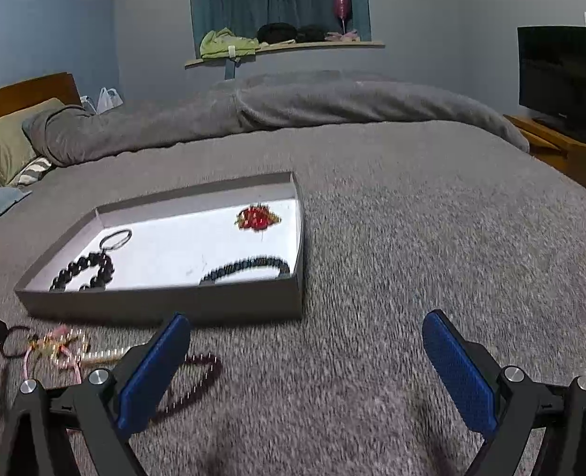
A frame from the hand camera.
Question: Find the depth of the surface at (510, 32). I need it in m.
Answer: About 1.064 m.

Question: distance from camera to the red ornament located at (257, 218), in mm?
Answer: Roughly 290 mm from the viewpoint.

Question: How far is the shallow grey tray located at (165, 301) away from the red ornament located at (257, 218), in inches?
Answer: Roughly 5.4 in in a straight line.

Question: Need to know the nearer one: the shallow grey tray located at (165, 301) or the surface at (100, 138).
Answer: the shallow grey tray located at (165, 301)

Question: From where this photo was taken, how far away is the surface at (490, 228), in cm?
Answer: Approximately 22.7 cm.

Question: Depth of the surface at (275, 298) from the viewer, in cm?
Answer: 17.6 cm from the camera.

